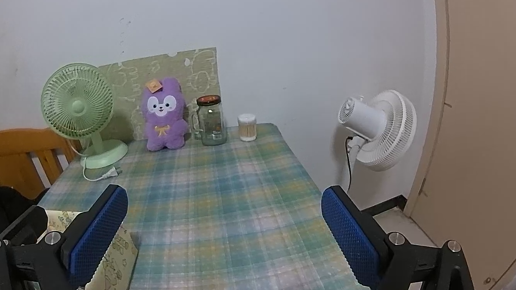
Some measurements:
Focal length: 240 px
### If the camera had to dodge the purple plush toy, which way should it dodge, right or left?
right

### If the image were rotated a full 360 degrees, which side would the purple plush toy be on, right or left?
left

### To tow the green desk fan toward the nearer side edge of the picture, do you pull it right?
no

